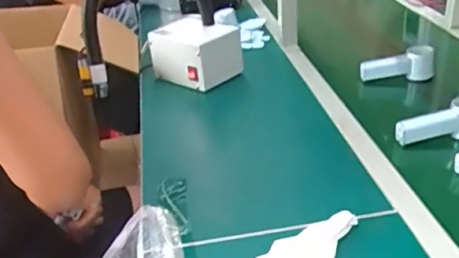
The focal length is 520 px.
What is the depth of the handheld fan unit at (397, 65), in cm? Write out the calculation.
Endpoints: (360, 64), (434, 64)
Real size ≈ 15.6 cm
Size in pixels = 434 - 360 = 74 px
Depth = focal length · real size / size in pixels = 520 · 15.6 / 74 = 109.6 cm
